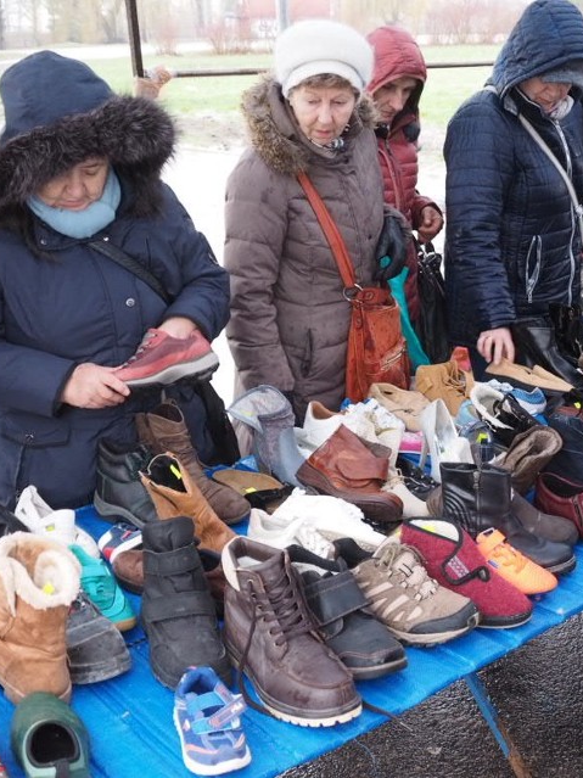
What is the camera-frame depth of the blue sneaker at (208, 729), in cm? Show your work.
Edges: (201, 667), (214, 777)
Physical size across the line of sight ≈ 17.0 cm
Size in pixels = √((214 - 201)² + (777 - 667)²) = 111 px
Focal length ≈ 980 px
Depth = focal length × physical size / size in pixels = 980 × 17.0 / 111 = 150.1 cm
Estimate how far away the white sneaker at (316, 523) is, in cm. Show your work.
Edges: (251, 511), (386, 539)
Physical size across the line of sight ≈ 28.3 cm
Size in pixels = √((386 - 251)² + (539 - 511)²) = 138 px
Depth = focal length × physical size / size in pixels = 980 × 28.3 / 138 = 201.0 cm
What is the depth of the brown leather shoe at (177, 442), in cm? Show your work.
Edges: (149, 412), (234, 525)
Physical size across the line of sight ≈ 31.6 cm
Size in pixels = √((234 - 149)² + (525 - 412)²) = 141 px
Depth = focal length × physical size / size in pixels = 980 × 31.6 / 141 = 219.6 cm
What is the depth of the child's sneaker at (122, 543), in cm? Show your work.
Edges: (101, 554), (141, 530)
Physical size across the line of sight ≈ 9.4 cm
Size in pixels = √((141 - 101)² + (554 - 530)²) = 47 px
Depth = focal length × physical size / size in pixels = 980 × 9.4 / 47 = 196.0 cm
